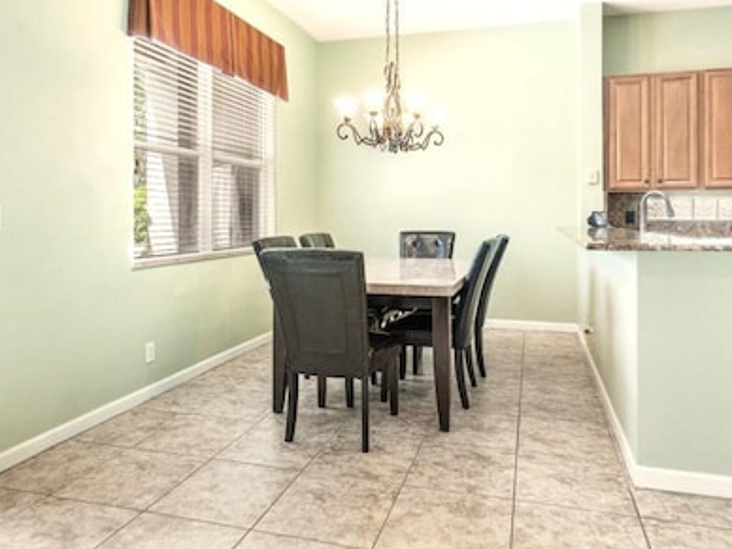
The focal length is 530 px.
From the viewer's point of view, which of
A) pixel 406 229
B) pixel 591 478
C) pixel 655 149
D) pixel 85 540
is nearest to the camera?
pixel 85 540

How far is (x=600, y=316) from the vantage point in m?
3.35

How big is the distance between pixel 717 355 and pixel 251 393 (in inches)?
99.6

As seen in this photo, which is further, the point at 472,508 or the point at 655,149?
the point at 655,149

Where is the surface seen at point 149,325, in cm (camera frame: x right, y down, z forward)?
(-131, 30, 335)

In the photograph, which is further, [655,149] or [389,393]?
[655,149]

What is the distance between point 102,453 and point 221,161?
226cm

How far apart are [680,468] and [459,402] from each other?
4.19ft

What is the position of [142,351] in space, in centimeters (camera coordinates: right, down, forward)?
(-132, 45, 330)

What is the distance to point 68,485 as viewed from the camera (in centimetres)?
232

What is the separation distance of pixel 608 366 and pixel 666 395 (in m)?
0.86

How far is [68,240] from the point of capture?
2755mm

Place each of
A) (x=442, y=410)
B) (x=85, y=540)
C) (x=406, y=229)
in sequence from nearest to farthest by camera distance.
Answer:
(x=85, y=540)
(x=442, y=410)
(x=406, y=229)

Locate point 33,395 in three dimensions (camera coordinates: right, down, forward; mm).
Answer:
(-1530, 545, 2596)

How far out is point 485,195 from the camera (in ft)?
16.7

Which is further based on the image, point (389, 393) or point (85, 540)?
point (389, 393)

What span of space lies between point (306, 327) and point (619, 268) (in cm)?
154

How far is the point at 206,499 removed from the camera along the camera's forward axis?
219 cm

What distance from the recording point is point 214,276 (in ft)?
13.0

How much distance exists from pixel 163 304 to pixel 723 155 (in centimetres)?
448

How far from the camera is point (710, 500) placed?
2082mm

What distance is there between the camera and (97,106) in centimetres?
288

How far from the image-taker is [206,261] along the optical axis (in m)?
3.89
